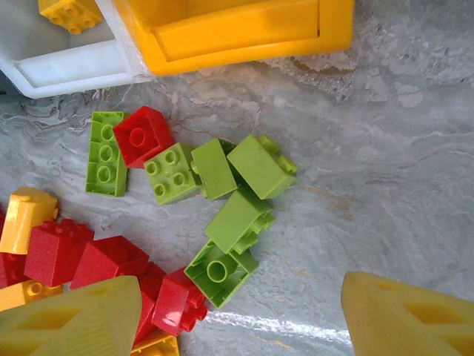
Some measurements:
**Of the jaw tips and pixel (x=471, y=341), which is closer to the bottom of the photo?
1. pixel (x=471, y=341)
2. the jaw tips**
1.

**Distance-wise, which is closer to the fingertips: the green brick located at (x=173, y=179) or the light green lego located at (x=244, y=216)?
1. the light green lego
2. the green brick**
1.

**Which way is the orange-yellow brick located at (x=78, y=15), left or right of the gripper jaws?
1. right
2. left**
2.

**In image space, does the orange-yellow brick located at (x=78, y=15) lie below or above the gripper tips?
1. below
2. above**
2.

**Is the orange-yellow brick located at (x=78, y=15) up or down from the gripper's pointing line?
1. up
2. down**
1.

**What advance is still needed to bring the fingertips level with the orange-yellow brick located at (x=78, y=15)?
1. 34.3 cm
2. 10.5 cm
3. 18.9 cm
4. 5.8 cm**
3.

